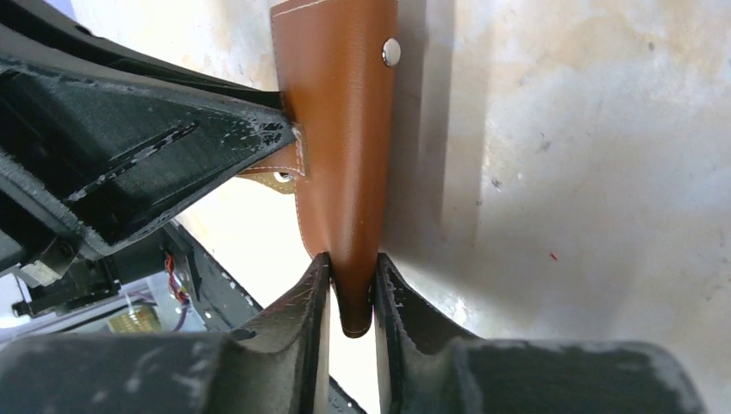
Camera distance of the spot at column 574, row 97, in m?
About 0.085 metres.
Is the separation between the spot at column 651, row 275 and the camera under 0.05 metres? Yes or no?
No.
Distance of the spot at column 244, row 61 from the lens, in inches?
About 7.8 inches.
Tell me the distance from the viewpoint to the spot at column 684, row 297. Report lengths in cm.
About 8.1 centimetres.
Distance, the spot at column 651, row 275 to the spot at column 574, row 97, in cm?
About 4.4 centimetres.
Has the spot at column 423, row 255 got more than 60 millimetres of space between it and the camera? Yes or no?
Yes.
